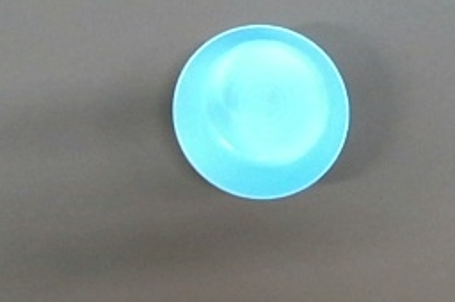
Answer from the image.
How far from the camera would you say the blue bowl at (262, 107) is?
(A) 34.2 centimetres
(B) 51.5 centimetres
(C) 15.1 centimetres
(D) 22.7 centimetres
(B)

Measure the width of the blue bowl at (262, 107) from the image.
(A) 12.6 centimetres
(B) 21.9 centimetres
(A)

